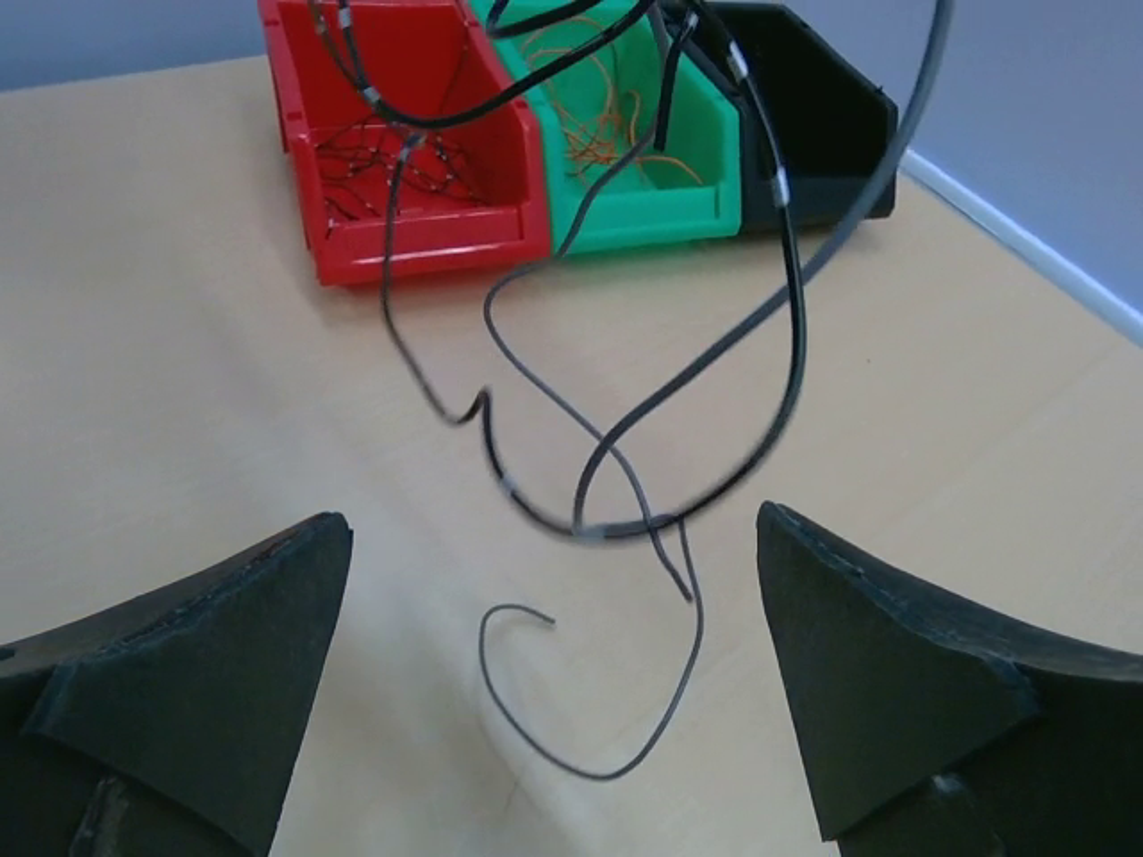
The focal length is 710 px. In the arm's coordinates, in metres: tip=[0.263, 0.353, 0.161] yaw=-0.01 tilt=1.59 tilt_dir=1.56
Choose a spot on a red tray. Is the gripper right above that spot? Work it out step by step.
Red tray: at (483, 168)
Where the gripper would land: (497, 736)
Offset right in the image ≈ -0.032 m
Offset up in the image ≈ 0.306 m
Image right, in the arm's axes = (cos(yaw), sin(yaw)) = (cos(-0.01), sin(-0.01)) = (1.000, -0.010)
Image up, in the arm's axes = (-sin(yaw), cos(yaw)) = (0.010, 1.000)
Move = offset right × image right + offset up × image up = -0.032 × (1.000, -0.010) + 0.306 × (0.010, 1.000) = (-0.029, 0.306) m
Goal = tip + move = (0.263, 0.353) + (-0.029, 0.306) = (0.234, 0.659) m
Distance to move = √((-0.029)² + 0.306²) = 0.307 m
Lined up (within 0.02 m)? 0.307 ≥ 0.02, so no
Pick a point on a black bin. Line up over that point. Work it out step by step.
Black bin: at (834, 120)
Where the gripper would land: (497, 736)
Offset right in the image ≈ 0.198 m
Offset up in the image ≈ 0.387 m
Image right, in the arm's axes = (cos(yaw), sin(yaw)) = (cos(-0.01), sin(-0.01)) = (1.000, -0.010)
Image up, in the arm's axes = (-sin(yaw), cos(yaw)) = (0.010, 1.000)
Move = offset right × image right + offset up × image up = 0.198 × (1.000, -0.010) + 0.387 × (0.010, 1.000) = (0.202, 0.385) m
Goal = tip + move = (0.263, 0.353) + (0.202, 0.385) = (0.465, 0.738) m
Distance to move = √(0.202² + 0.385²) = 0.435 m
Lined up before moving (within 0.02 m)? 0.435 ≥ 0.02, so no
